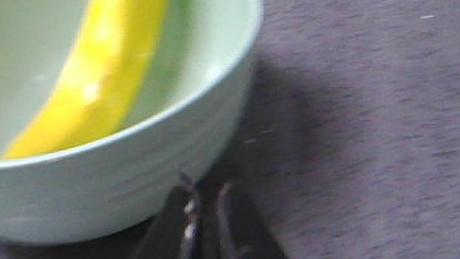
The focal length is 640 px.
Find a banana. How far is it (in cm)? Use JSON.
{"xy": [96, 87], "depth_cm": 34.9}
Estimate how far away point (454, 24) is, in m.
0.440
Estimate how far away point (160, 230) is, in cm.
9.4
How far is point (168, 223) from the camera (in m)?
0.096
